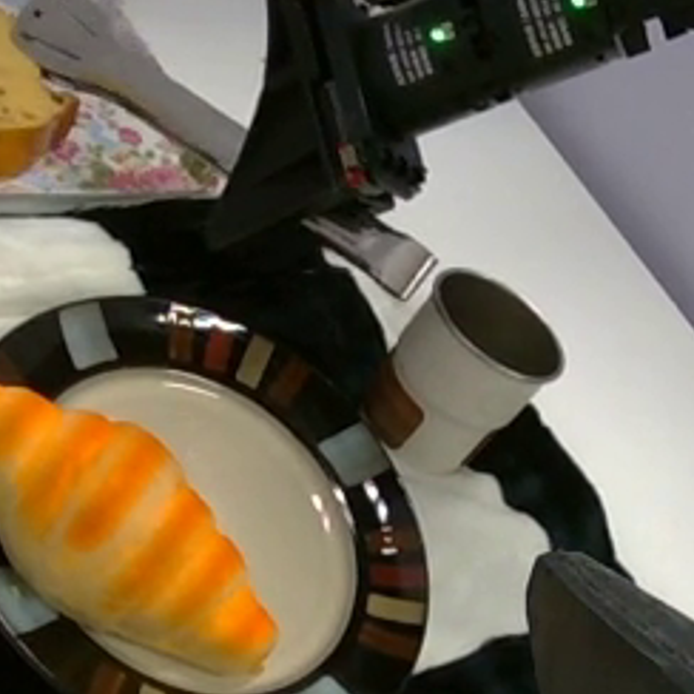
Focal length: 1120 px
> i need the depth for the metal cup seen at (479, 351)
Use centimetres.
57.0 cm
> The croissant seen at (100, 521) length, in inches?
5.0 in
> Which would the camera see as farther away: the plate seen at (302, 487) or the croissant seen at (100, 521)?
the plate
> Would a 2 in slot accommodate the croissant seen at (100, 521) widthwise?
no
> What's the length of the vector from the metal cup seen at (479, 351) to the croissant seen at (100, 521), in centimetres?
25.4 cm
